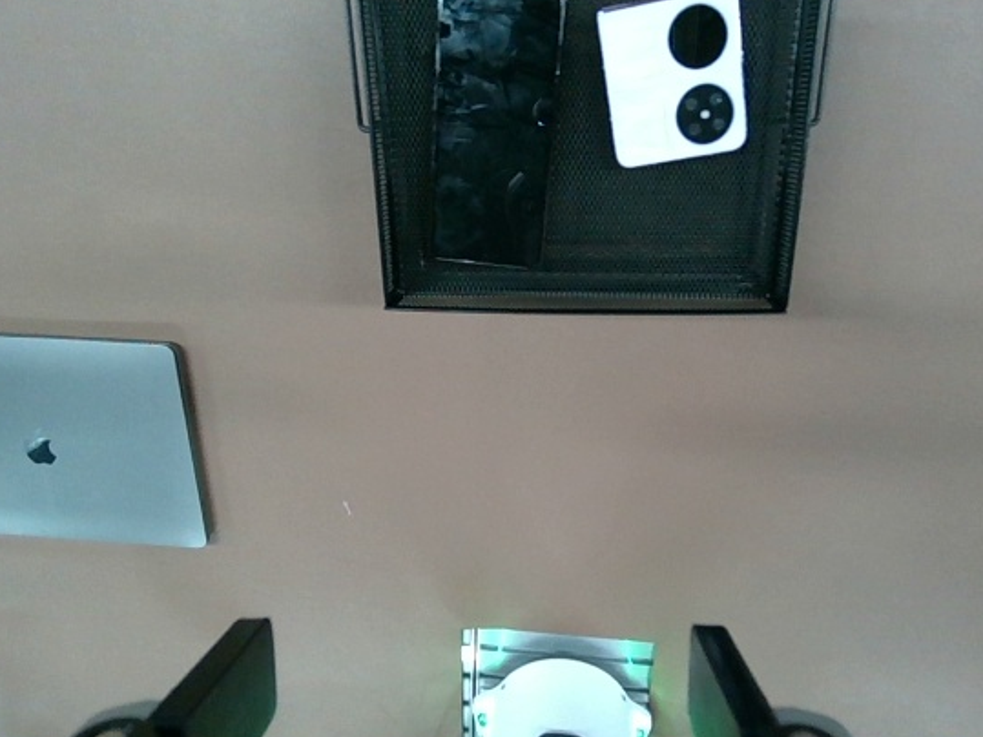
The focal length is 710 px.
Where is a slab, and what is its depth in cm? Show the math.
Location: (496, 123)
Opposite edges: (434, 117), (552, 127)
Apparent span = √((552 − 434)² + (127 − 117)²) = 118 px
Actual span ≈ 6.9 cm
Depth = focal length × actual span ÷ apparent span = 710 × 6.9 ÷ 118 = 41.5 cm
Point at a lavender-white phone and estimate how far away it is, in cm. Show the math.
Location: (675, 77)
Opposite edges: (606, 87), (745, 67)
Apparent span = √((745 − 606)² + (87 − 67)²) = 140 px
Actual span ≈ 7.5 cm
Depth = focal length × actual span ÷ apparent span = 710 × 7.5 ÷ 140 = 38.0 cm
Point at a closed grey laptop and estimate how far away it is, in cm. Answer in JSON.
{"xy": [66, 438], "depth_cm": 66.8}
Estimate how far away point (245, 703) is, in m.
0.135
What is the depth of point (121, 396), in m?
0.646
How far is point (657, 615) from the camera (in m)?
0.702
